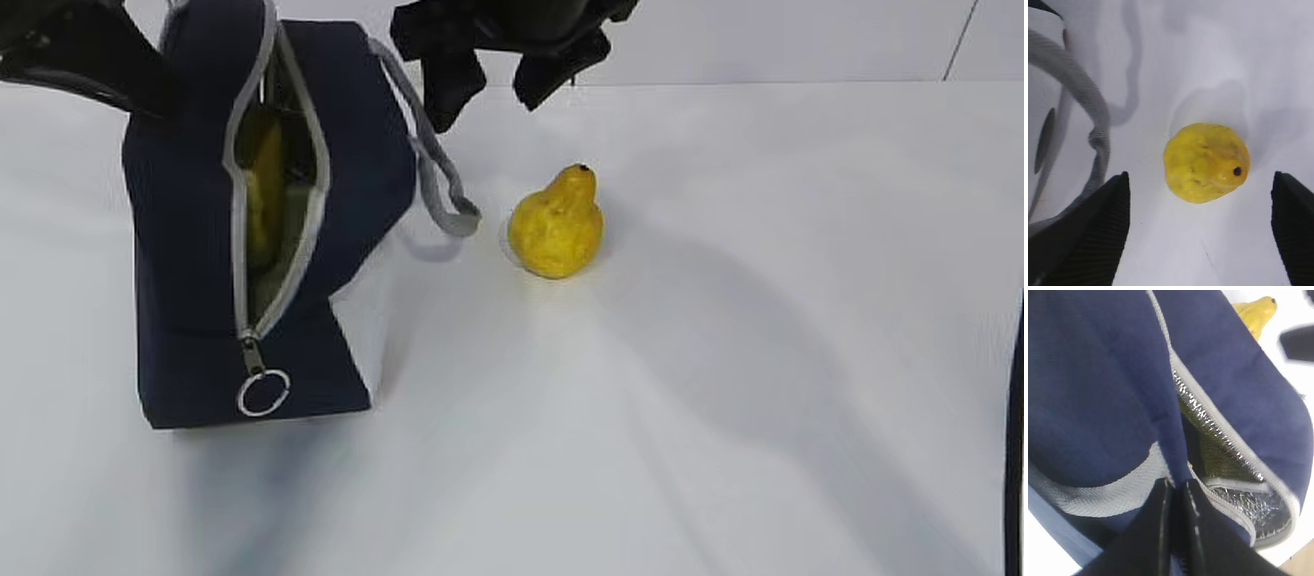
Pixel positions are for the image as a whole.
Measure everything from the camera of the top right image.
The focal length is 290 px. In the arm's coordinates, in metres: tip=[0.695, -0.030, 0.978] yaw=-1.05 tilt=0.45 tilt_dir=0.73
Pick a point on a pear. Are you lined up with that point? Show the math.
Pear: pixel (1207, 162)
Going straight down, the gripper lands at: (1211, 166)
Offset right in the image ~ -0.003 m
Offset up in the image ~ 0.002 m
Image right, in the arm's axes = (cos(yaw), sin(yaw)) = (cos(-1.05), sin(-1.05)) = (0.498, -0.867)
Image up, in the arm's axes = (-sin(yaw), cos(yaw)) = (0.867, 0.498)
Move = offset right * image right + offset up * image up = -0.003 * (0.498, -0.867) + 0.002 * (0.867, 0.498) = (0.000, 0.004) m
Goal = tip + move = (0.695, -0.030) + (0.000, 0.004) = (0.695, -0.026) m
Distance to move = sqrt(0.000**2 + 0.004**2) = 0.004 m
Lined up (within 0.02 m)? 0.004 < 0.02, so yes
